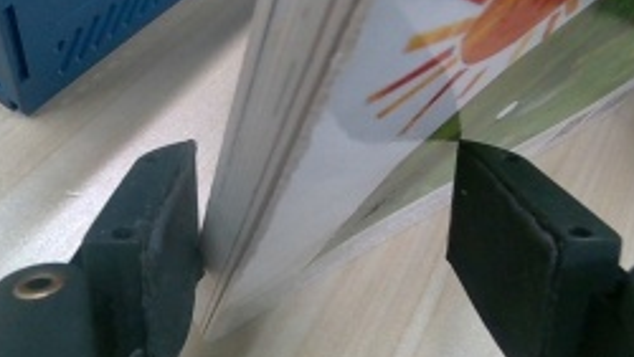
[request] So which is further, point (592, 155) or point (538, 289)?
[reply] Point (592, 155).
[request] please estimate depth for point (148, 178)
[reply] 84 mm.
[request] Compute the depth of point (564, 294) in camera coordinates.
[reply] 71 mm.
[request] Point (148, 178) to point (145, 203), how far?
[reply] 9 mm.
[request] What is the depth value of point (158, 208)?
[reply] 76 mm.
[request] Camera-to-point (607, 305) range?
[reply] 70 mm.
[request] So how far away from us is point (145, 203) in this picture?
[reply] 76 mm.
